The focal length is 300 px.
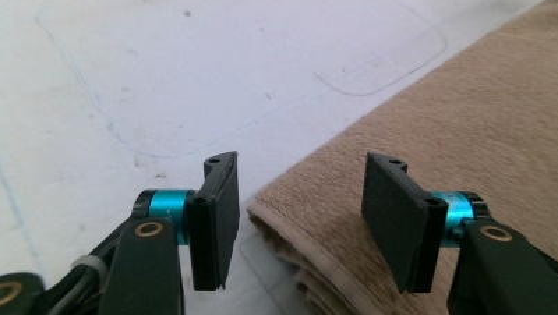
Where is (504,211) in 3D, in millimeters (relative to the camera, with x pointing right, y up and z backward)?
(95, -23, -129)

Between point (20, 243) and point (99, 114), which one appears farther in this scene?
point (99, 114)

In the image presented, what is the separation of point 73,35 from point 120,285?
8.37 inches

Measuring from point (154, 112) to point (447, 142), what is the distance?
163 mm

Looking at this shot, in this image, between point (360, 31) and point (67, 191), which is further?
point (360, 31)

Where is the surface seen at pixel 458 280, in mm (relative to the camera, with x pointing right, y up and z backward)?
(41, -28, -69)

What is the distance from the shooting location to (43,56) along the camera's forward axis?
0.610 ft

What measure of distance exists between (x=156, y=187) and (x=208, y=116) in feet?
0.175

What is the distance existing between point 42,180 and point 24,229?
0.96 inches

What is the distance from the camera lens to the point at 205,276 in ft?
0.250

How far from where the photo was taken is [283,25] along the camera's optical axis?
0.800ft

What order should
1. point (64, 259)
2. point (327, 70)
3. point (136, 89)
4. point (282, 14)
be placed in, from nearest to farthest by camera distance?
1. point (64, 259)
2. point (136, 89)
3. point (327, 70)
4. point (282, 14)

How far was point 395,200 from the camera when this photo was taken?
0.084m

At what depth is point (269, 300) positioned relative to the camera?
0.129 m

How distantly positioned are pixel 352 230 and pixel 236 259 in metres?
0.057

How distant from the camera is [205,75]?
19.9 centimetres

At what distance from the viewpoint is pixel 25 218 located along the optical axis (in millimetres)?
131

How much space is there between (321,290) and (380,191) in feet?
0.132

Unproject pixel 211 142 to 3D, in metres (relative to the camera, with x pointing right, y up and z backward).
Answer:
(-0.038, 0.008, -0.170)

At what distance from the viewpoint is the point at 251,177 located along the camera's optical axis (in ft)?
0.531

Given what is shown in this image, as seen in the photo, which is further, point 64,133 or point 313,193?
point 64,133

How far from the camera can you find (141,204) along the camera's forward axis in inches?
3.07

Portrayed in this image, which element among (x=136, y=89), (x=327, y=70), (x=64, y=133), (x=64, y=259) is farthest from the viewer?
(x=327, y=70)
